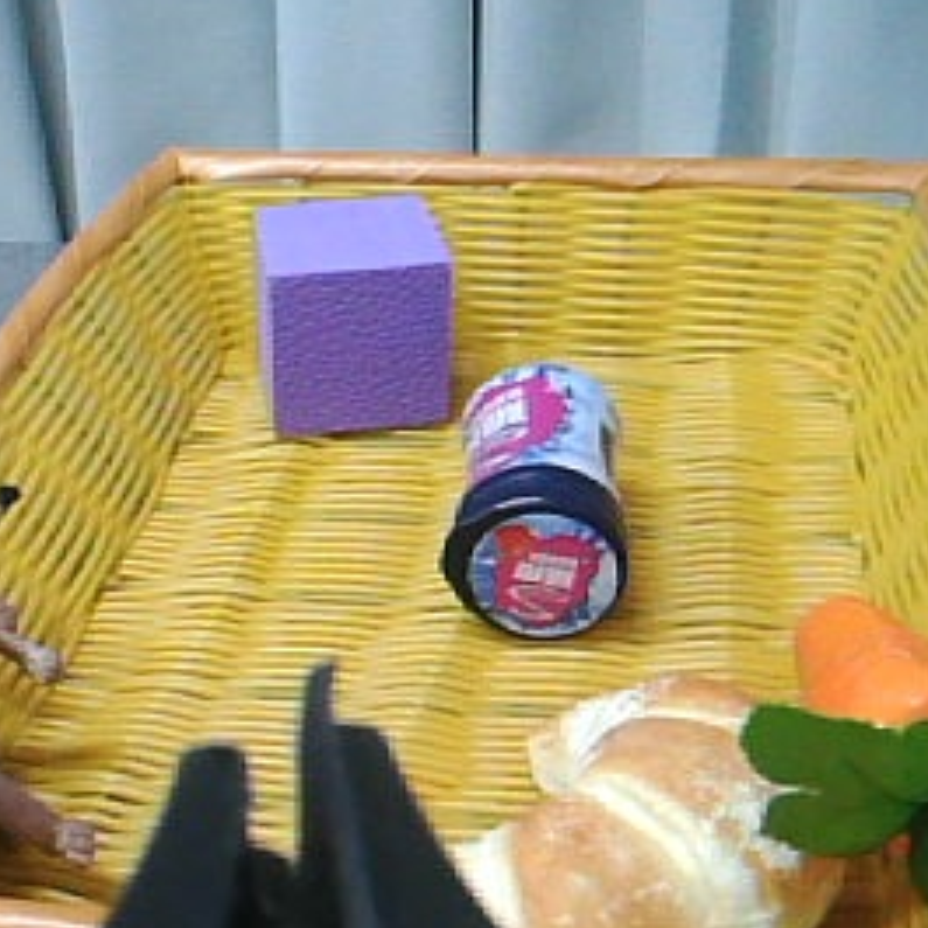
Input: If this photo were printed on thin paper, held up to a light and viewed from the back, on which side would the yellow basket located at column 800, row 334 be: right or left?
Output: left
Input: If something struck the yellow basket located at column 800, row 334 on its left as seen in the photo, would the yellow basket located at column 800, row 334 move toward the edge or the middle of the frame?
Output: the edge
